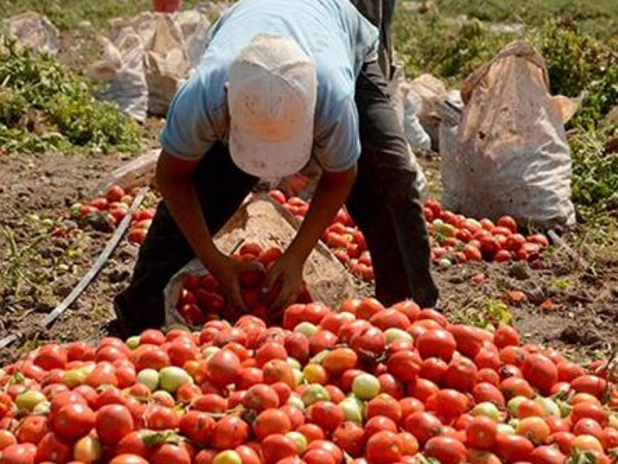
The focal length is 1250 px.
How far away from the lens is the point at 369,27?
5228 millimetres

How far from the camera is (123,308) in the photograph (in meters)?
5.23

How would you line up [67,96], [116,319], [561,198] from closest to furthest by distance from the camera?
[116,319] < [561,198] < [67,96]

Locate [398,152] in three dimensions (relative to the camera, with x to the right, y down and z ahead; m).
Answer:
(0.37, -0.32, 5.10)

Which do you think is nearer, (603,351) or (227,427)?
(227,427)

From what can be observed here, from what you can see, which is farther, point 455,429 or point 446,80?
point 446,80

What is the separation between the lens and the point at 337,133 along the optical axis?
14.4 ft

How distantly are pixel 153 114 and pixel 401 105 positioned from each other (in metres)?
2.92

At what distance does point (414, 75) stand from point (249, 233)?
8.05 meters

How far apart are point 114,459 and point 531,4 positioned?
74.7ft

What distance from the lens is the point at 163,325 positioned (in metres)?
5.15

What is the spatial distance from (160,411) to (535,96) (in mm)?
4081

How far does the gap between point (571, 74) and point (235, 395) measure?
22.1 ft

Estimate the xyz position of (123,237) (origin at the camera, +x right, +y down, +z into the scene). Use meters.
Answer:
(-1.00, 0.03, 6.71)

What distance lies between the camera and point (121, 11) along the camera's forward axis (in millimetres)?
22442

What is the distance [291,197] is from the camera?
22.8 ft

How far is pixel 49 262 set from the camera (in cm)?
637

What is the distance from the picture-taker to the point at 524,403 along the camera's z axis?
386cm

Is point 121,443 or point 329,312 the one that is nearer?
point 121,443

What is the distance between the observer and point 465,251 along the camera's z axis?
21.6ft

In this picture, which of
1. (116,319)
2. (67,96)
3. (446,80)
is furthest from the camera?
(446,80)

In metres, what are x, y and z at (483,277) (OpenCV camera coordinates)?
(0.87, 0.23, 6.22)

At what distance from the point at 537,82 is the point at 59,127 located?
3.97 m
